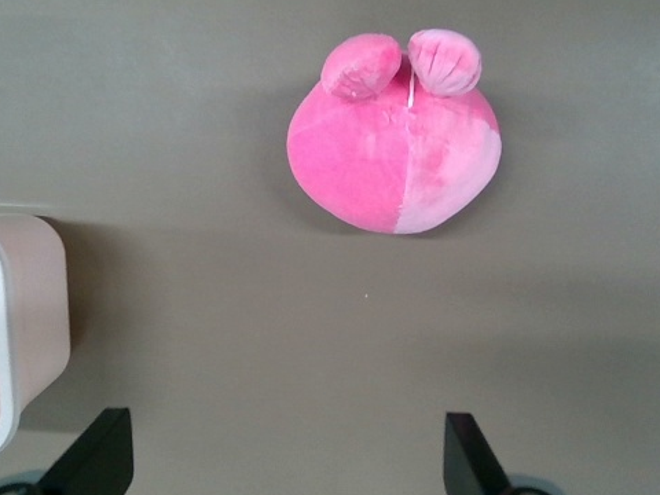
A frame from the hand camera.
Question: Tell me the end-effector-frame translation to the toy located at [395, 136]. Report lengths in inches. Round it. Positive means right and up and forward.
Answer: 2, 4, 10

